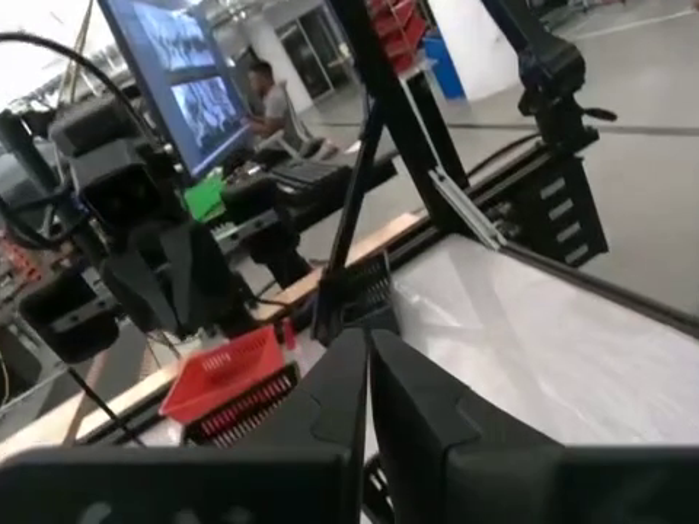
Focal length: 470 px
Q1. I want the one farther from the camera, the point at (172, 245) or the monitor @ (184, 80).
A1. The monitor @ (184, 80).

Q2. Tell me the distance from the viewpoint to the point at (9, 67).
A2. 382.4 centimeters.

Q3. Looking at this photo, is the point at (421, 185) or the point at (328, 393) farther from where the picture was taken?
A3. The point at (421, 185).

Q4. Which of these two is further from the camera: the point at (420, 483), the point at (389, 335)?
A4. The point at (389, 335).

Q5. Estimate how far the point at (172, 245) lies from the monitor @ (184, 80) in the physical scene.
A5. 77.3 centimeters.

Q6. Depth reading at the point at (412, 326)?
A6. 59.0 centimeters.

